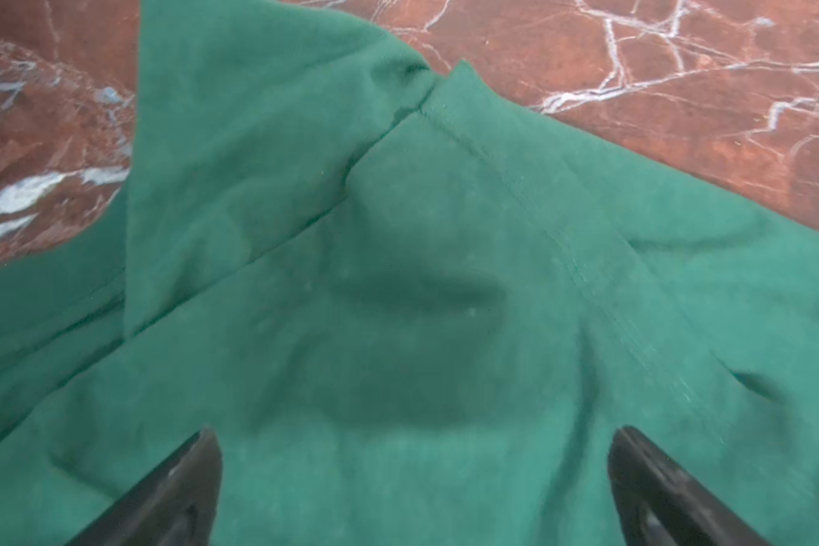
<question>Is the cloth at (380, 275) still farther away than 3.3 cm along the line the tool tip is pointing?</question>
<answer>Yes</answer>
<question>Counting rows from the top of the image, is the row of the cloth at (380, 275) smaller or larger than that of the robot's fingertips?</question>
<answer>Smaller</answer>
